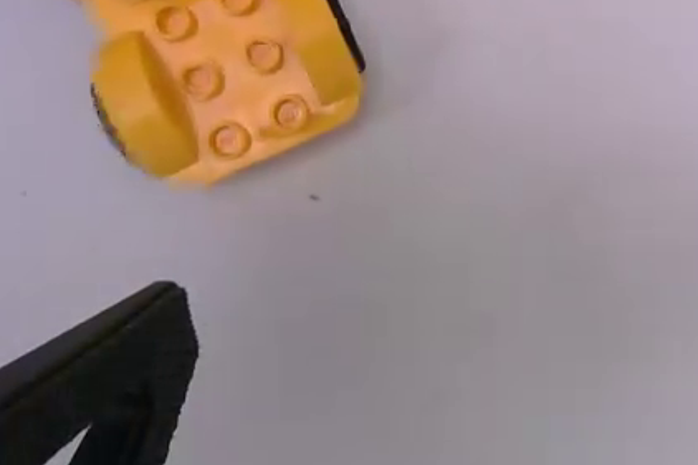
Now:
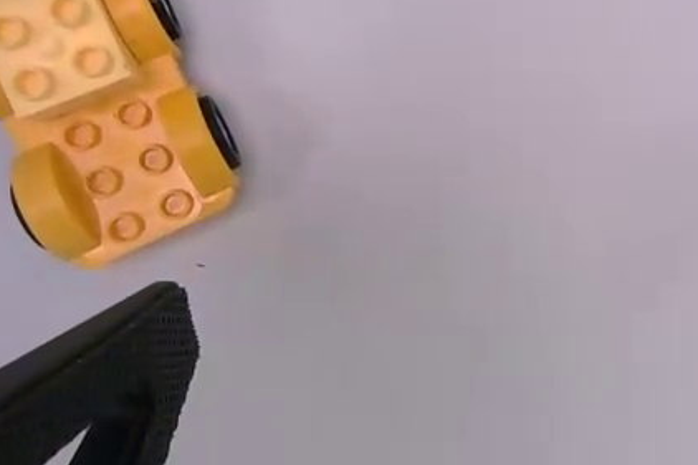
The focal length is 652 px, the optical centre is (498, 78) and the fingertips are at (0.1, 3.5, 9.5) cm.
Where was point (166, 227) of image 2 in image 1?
[276, 143]
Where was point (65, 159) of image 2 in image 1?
[155, 53]
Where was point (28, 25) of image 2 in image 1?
out of view
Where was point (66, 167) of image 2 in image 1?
[158, 63]
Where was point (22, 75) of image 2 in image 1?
out of view
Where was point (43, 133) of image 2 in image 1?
[130, 18]
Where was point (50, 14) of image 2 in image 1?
out of view
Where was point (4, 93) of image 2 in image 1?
out of view
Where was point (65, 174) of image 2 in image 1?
[156, 71]
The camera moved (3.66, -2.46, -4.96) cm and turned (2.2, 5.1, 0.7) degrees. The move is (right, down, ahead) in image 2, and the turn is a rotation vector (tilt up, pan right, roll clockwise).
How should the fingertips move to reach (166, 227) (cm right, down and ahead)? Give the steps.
Same point in image 1: (276, 143)
Lens distortion: small
With the camera's turn undone = (276, 143) rotated by (-2.2, -5.1, -0.7) degrees = (209, 174)
Parallax in y = 174 - 227 = -53 px
Pixels from centre = 174 - 78 = 96 px
Depth = (focal length * move down - pixels from centre * move ahead) / parallax = (652 * (-2.46) - 96 * (-4.96)) / (-53) = (-1603.92 - (-476.16)) / (-53) = -1127.76 / (-53) = 21.3 cm
Right of the camera ≈ -11.0 cm
Down from the camera ≈ 4.9 cm
From the fingertips = (right, down, depth) - fingertips = (-11.0, 4.9, 21.3) - (0.1, 3.5, 9.5) = (-11.1, 1.4, 11.8) cm
If I closed now, would that point be between the fingertips? no
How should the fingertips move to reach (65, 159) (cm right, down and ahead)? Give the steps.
Same point in image 1: (155, 53)
Lens distortion: small
With the camera's turn undone = (155, 53) rotated by (-2.2, -5.1, -0.7) degrees = (77, 82)
Parallax in y = 82 - 159 = -77 px
Pixels from centre = 82 - 78 = 4 px
Depth = (focal length * move down - pixels from centre * move ahead) / parallax = (652 * (-2.46) - 4 * (-4.96)) / (-77) = (-1603.92 - (-19.84)) / (-77) = -1584.08 / (-77) = 20.6 cm
Right of the camera ≈ -13.9 cm
Down from the camera ≈ 2.6 cm
From the fingertips = (right, down, depth) - fingertips = (-13.9, 2.6, 20.6) - (0.1, 3.5, 9.5) = (-14.0, -0.9, 11.1) cm
If I closed now, would that point be between the fingertips? no
